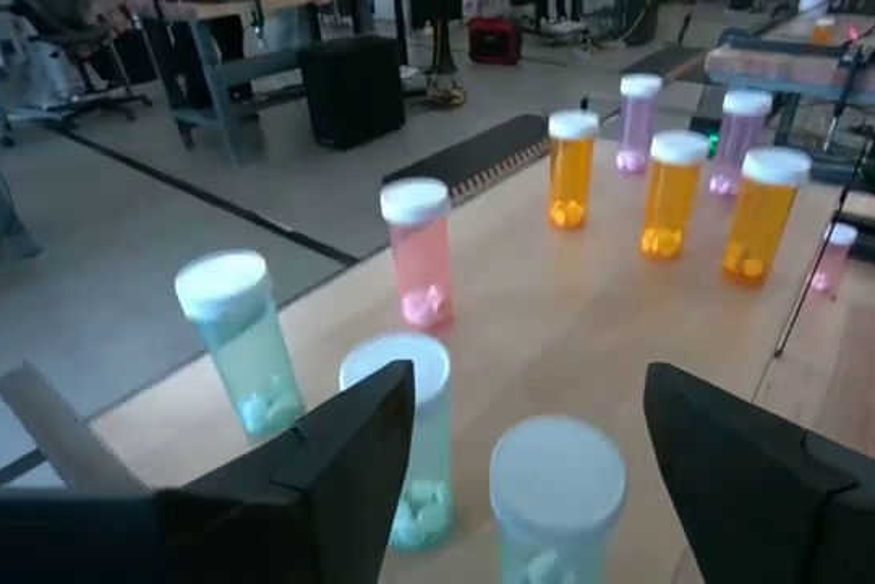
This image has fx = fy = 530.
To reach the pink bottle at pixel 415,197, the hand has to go left.
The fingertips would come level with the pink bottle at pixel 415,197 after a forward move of 109 mm.
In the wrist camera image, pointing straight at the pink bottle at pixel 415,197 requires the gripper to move up.
